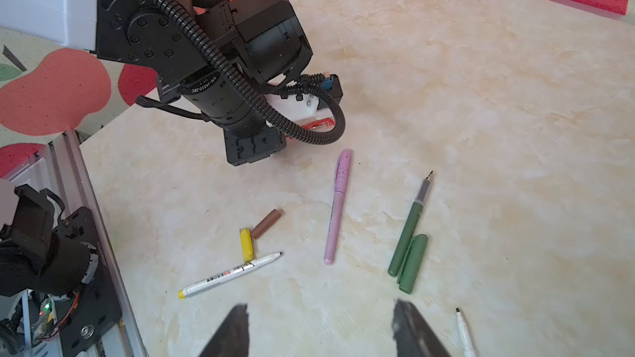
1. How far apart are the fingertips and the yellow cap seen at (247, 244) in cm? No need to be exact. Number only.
32
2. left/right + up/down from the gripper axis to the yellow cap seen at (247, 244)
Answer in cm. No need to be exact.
9 left; 20 down
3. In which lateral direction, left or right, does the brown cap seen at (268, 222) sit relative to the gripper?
left
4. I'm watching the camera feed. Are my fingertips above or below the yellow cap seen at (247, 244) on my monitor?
below
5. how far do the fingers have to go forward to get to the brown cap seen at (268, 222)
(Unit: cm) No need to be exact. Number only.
26
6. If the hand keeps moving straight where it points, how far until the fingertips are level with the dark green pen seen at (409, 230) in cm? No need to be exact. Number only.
21
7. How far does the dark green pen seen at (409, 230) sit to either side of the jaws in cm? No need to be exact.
10 right
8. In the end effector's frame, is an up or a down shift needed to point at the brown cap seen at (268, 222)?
down
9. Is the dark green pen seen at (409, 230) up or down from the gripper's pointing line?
down
